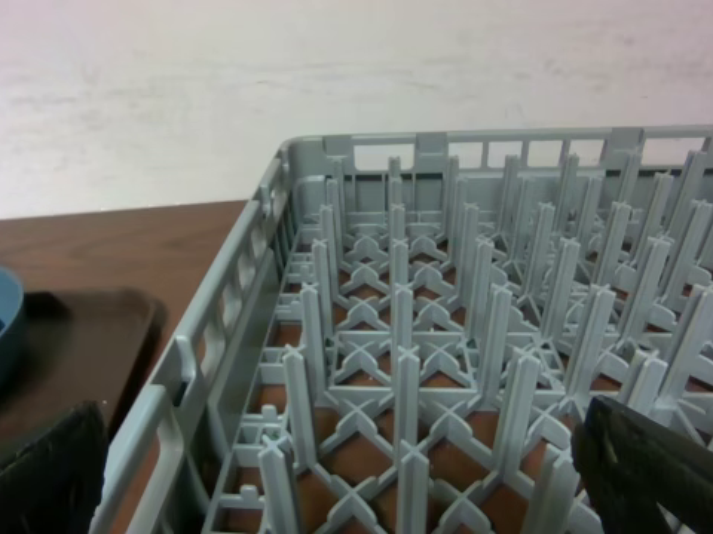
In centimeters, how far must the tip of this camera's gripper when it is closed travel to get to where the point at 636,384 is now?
18.2

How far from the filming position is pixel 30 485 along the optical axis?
0.07 meters

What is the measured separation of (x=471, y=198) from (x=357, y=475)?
323 mm

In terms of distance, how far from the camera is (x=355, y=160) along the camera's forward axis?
1.683 ft

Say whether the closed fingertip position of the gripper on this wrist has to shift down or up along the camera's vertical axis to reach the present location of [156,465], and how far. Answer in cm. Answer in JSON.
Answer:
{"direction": "down", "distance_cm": 5.3}

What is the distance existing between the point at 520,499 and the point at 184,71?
50.4 cm

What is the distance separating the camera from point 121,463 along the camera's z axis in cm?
16.3

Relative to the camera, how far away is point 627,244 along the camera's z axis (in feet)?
1.54

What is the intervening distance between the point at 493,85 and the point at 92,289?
0.48 metres

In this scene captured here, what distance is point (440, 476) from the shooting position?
267mm

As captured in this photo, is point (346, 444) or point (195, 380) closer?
point (195, 380)

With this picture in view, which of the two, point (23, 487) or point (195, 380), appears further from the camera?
point (195, 380)

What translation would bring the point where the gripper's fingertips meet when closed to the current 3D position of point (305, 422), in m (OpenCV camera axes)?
(-0.022, 0.045, 0.151)

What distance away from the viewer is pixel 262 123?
0.55 metres

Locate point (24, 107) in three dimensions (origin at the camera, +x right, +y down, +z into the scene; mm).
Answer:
(-370, -178, 515)

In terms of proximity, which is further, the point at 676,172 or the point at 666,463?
the point at 676,172

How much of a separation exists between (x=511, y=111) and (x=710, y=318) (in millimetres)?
382

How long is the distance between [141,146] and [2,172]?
173mm

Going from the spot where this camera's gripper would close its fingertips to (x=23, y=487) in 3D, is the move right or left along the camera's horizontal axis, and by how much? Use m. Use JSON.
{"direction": "left", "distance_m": 0.043}

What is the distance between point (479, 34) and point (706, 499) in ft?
1.82

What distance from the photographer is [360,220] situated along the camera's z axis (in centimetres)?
50.6

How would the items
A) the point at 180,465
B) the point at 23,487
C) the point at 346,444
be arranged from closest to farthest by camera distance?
the point at 23,487 < the point at 180,465 < the point at 346,444

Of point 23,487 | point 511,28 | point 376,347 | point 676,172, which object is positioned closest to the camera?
point 23,487

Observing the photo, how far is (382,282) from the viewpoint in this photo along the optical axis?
40.8 centimetres

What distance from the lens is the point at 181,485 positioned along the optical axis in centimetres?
21.7

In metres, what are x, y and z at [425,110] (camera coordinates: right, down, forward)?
(0.080, -0.184, 0.568)

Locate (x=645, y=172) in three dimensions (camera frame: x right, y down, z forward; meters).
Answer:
(0.292, -0.096, 0.499)
